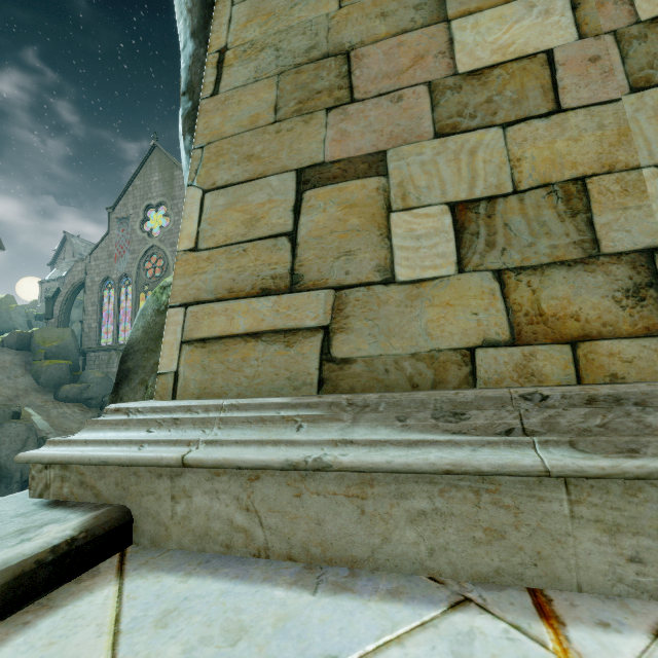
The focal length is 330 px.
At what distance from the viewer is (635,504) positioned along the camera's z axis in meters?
0.82

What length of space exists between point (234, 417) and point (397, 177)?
127cm

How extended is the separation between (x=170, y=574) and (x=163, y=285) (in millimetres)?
2437

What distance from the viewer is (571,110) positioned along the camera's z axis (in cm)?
135

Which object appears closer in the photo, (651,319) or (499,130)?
(651,319)

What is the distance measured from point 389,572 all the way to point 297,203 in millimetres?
1538

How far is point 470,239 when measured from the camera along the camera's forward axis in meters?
1.36

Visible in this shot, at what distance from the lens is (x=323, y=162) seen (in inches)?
64.9

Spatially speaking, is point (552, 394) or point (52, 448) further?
point (52, 448)

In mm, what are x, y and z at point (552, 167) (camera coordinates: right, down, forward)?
(901, -653, 1326)

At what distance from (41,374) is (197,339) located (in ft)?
113

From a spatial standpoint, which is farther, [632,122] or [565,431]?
[632,122]

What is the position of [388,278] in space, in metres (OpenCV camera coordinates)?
(0.26, -0.22, 1.43)

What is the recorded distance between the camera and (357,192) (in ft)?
5.11

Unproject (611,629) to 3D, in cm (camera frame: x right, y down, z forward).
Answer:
(61, 65, 71)

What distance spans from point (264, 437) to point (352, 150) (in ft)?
4.53

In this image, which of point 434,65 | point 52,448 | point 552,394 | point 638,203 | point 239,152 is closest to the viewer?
point 552,394

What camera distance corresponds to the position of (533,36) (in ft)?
4.82

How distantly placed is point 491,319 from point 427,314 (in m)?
0.24

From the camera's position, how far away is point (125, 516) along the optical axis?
120 centimetres

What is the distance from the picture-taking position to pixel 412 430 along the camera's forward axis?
109 centimetres

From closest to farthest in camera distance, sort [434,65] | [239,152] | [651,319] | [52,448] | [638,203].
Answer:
[651,319] < [638,203] < [52,448] < [434,65] < [239,152]

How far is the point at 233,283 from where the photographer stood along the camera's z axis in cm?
165
